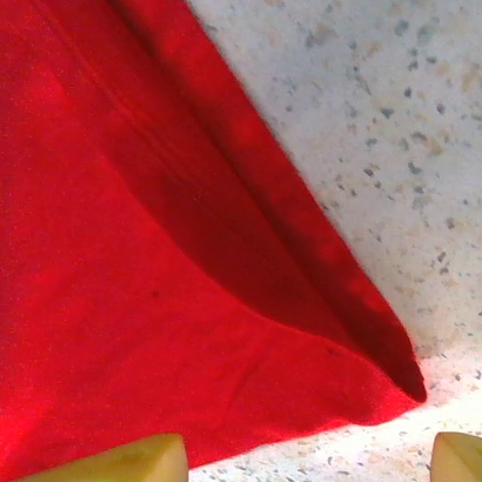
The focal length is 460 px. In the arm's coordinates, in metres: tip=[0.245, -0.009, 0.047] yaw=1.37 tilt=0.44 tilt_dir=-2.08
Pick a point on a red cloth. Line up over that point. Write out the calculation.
Red cloth: pixel (139, 275)
Spot straight below the gripper: (358, 381)
Offset right in the image ≈ -0.075 m
Offset up in the image ≈ 0.019 m
Image right, in the arm's axes = (cos(yaw), sin(yaw)) = (cos(1.37), sin(1.37)) = (0.199, 0.980)
Image up, in the arm's axes = (-sin(yaw), cos(yaw)) = (-0.980, 0.199)
Move = offset right * image right + offset up * image up = -0.075 * (0.199, 0.980) + 0.019 * (-0.980, 0.199) = (-0.034, -0.070) m
New position = tip + move = (0.245, -0.009) + (-0.034, -0.070) = (0.211, -0.079) m
Length of the move = sqrt((-0.034)^2 + (-0.070)^2) = 0.078 m
Lined up to begin with (within 0.02 m)? 0.078 >= 0.02, so no
